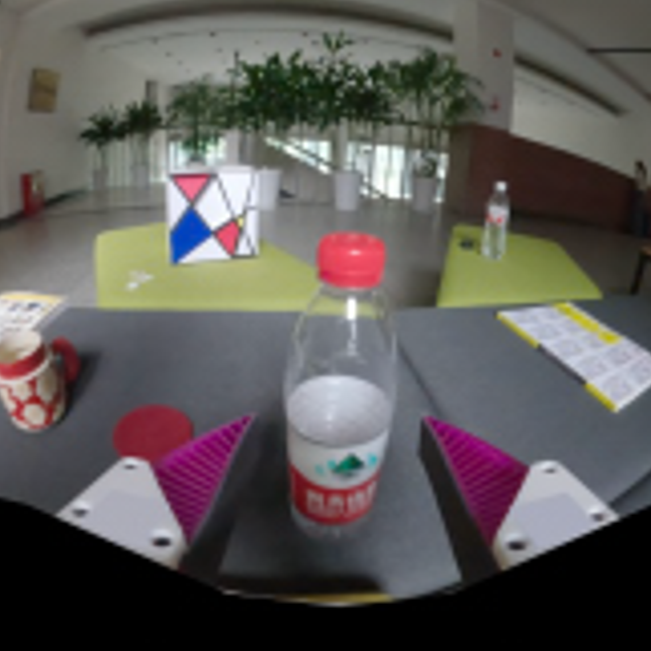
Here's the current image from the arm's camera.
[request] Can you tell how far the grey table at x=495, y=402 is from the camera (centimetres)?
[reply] 40.1 centimetres.
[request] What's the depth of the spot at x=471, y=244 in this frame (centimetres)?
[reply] 109.7 centimetres.
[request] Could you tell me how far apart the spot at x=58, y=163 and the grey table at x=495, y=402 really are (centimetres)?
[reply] 632.0 centimetres.
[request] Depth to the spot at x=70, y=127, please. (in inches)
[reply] 156.2 inches.
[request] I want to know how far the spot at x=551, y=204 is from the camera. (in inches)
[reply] 166.0 inches.
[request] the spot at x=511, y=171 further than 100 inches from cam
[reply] Yes.
